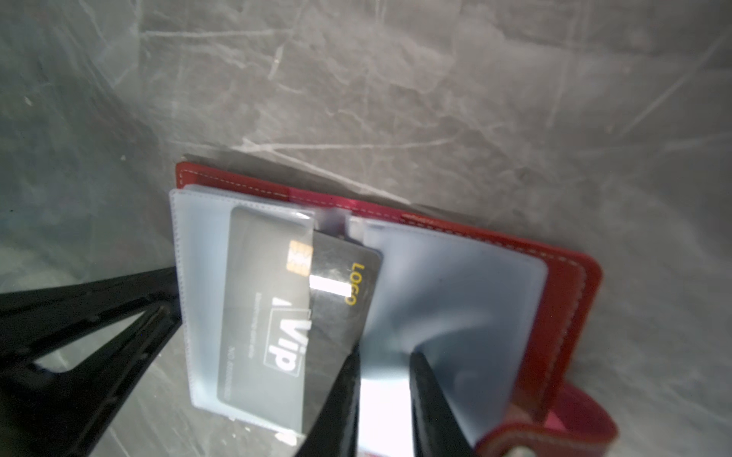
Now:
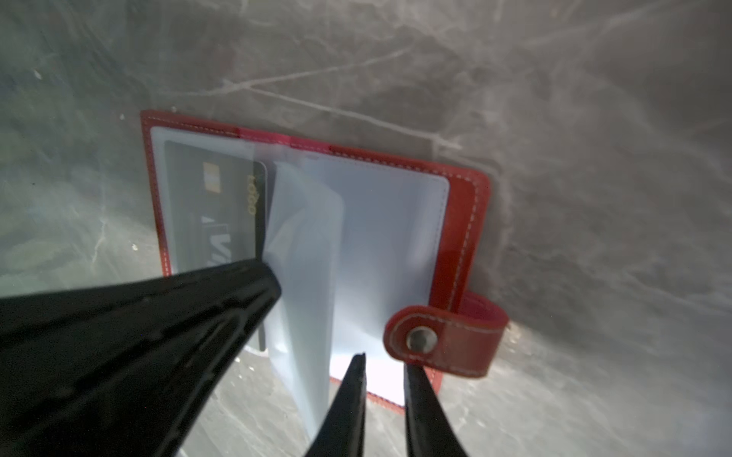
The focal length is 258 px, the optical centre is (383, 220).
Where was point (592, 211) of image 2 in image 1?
[633, 321]
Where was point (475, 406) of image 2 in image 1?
out of view
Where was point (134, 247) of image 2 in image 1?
hidden
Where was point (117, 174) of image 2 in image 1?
[112, 214]
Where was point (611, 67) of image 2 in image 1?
[665, 188]
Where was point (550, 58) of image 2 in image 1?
[602, 171]
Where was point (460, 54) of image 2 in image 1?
[507, 153]
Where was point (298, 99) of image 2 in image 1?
[326, 170]
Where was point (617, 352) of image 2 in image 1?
out of view
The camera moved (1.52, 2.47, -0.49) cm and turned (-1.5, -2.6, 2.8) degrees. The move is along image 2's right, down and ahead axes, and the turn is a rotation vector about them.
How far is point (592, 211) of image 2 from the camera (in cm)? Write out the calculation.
Same point in image 1: (633, 321)
Lens distortion: small
With the camera's turn undone = (633, 321) rotated by (1.5, 2.6, -2.8) degrees = (659, 305)
Disparity in y = 305 - 211 = 94 px
Pixels from centre = 305 - 220 = 85 px
Depth = (focal length * move down - pixels from centre * move ahead) / disparity = (258 * 2.47 - 85 * (-0.49)) / 94 = (637.26 - (-41.65)) / 94 = 678.91 / 94 = 7.2 cm
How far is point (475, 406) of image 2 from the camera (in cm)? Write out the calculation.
Same point in image 1: out of view, so can't triangulate
Depth by eye ~ 10.9 cm
